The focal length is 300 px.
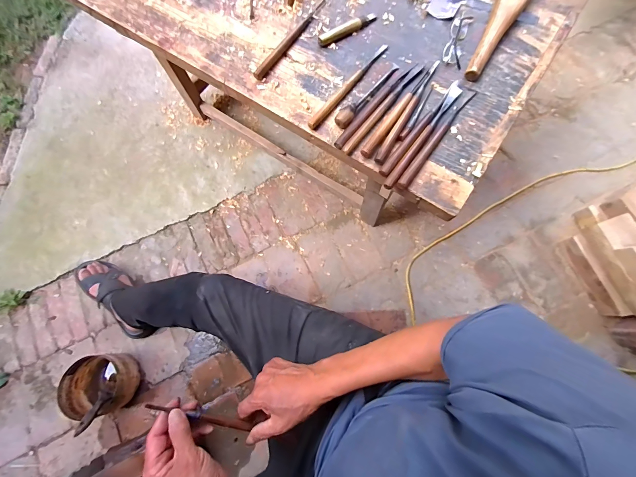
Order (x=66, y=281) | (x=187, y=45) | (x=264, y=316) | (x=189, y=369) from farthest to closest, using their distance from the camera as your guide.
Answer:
(x=66, y=281) > (x=189, y=369) > (x=187, y=45) > (x=264, y=316)

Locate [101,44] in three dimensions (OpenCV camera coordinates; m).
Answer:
(-0.940, -0.841, 1.279)

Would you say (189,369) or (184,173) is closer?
(189,369)

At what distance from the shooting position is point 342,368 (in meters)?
0.432

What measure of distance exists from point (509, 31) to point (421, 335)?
644 millimetres

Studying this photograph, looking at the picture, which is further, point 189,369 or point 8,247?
point 8,247

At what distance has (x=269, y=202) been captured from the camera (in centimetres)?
104.9

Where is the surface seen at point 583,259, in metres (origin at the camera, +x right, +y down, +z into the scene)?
(0.801, 0.064, 0.889)

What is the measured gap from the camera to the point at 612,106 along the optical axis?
1.078 m

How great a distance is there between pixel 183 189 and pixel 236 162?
21.7 cm

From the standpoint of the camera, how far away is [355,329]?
571 millimetres

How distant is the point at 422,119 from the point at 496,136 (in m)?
0.139

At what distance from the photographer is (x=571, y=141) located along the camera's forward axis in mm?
1036

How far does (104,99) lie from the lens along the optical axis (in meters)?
1.193

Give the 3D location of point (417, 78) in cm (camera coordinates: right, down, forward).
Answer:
(19.8, -31.8, 58.6)

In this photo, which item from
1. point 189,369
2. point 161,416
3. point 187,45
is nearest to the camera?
point 161,416

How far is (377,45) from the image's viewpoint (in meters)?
0.620

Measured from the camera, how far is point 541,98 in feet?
3.696

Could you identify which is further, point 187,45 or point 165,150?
point 165,150

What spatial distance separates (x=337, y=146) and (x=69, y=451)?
1.161m

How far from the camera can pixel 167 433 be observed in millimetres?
401

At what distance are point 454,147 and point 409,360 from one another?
384mm

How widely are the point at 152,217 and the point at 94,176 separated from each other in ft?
0.980
